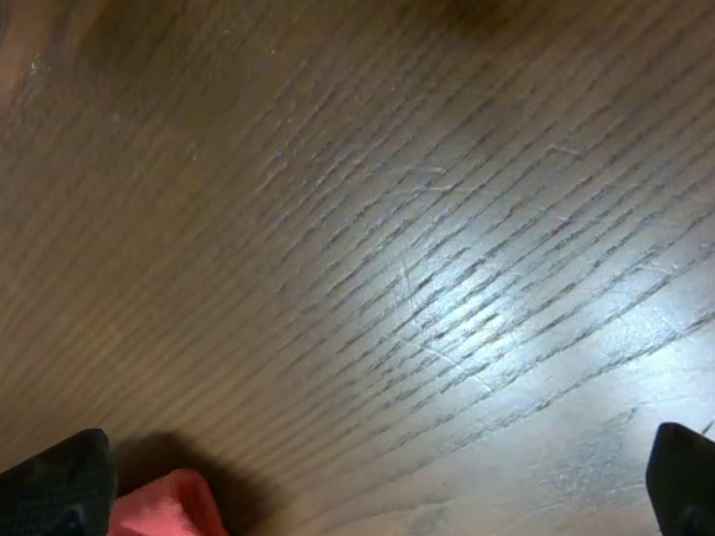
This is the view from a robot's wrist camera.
### Please tell me the depth of the point at [37, 198] as seen from the camera.
16.0 cm

### The point at [603, 178] is how far from the camera?
13.1 cm

### Find the distance between the point at [560, 203] and the camera.
13.5 cm

### What's the range from the camera to the point at [116, 59]?
13.7 cm

### The point at [665, 434] — depth?
8.9 cm

### Range to the point at [491, 402]?
16.8 cm

